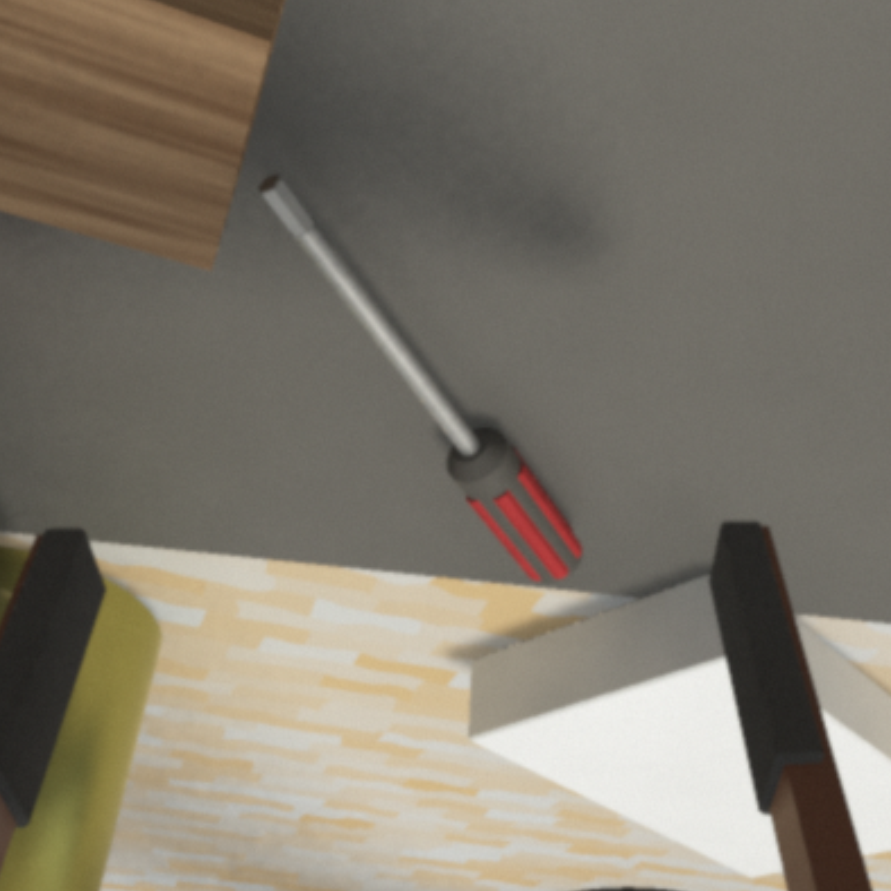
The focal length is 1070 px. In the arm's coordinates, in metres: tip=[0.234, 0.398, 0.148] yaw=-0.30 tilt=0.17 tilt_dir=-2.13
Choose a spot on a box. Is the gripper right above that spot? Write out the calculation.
Box: pixel (677, 736)
Spot straight below the gripper: (437, 241)
Gap right in the image ~ 0.061 m
Gap up in the image ~ -0.154 m
Image right, in the arm's axes = (cos(yaw), sin(yaw)) = (cos(-0.30), sin(-0.30)) = (0.955, -0.296)
Image up, in the arm's axes = (-sin(yaw), cos(yaw)) = (0.296, 0.955)
Move = gap right * image right + gap up * image up = 0.061 * (0.955, -0.296) + (-0.154) * (0.296, 0.955) = (0.013, -0.165) m
Goal = tip + move = (0.234, 0.398) + (0.013, -0.165) = (0.247, 0.233) m
Distance to move = sqrt(0.013**2 + (-0.165)**2) = 0.166 m
Lined up (within 0.02 m)? 0.166 >= 0.02, so no
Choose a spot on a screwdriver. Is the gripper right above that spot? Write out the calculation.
Screwdriver: pixel (478, 448)
Spot straight below the gripper: (437, 241)
Gap right in the image ~ 0.007 m
Gap up in the image ~ -0.049 m
Image right, in the arm's axes = (cos(yaw), sin(yaw)) = (cos(-0.30), sin(-0.30)) = (0.955, -0.296)
Image up, in the arm's axes = (-sin(yaw), cos(yaw)) = (0.296, 0.955)
Move = gap right * image right + gap up * image up = 0.007 * (0.955, -0.296) + (-0.049) * (0.296, 0.955) = (-0.008, -0.049) m
Goal = tip + move = (0.234, 0.398) + (-0.008, -0.049) = (0.226, 0.349) m
Distance to move = sqrt((-0.008)**2 + (-0.049)**2) = 0.050 m
Lined up (within 0.02 m)? 0.050 >= 0.02, so no
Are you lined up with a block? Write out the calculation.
Block: pixel (82, 41)
Spot straight below the gripper: (437, 241)
Gap right in the image ~ -0.041 m
Gap up in the image ~ 0.053 m
Image right, in the arm's axes = (cos(yaw), sin(yaw)) = (cos(-0.30), sin(-0.30)) = (0.955, -0.296)
Image up, in the arm's axes = (-sin(yaw), cos(yaw)) = (0.296, 0.955)
Move = gap right * image right + gap up * image up = -0.041 * (0.955, -0.296) + 0.053 * (0.296, 0.955) = (-0.023, 0.063) m
Goal = tip + move = (0.234, 0.398) + (-0.023, 0.063) = (0.211, 0.461) m
Distance to move = sqrt((-0.023)**2 + 0.063**2) = 0.067 m
Lined up (within 0.02 m)? 0.067 >= 0.02, so no
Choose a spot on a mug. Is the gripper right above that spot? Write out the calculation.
Mug: pixel (73, 797)
Spot straight below the gripper: (437, 241)
Gap right in the image ~ -0.087 m
Gap up in the image ~ -0.127 m
Image right, in the arm's axes = (cos(yaw), sin(yaw)) = (cos(-0.30), sin(-0.30)) = (0.955, -0.296)
Image up, in the arm's axes = (-sin(yaw), cos(yaw)) = (0.296, 0.955)
Move = gap right * image right + gap up * image up = -0.087 * (0.955, -0.296) + (-0.127) * (0.296, 0.955) = (-0.121, -0.096) m
Goal = tip + move = (0.234, 0.398) + (-0.121, -0.096) = (0.113, 0.302) m
Distance to move = sqrt((-0.121)**2 + (-0.096)**2) = 0.154 m
Lined up (within 0.02 m)? 0.154 >= 0.02, so no
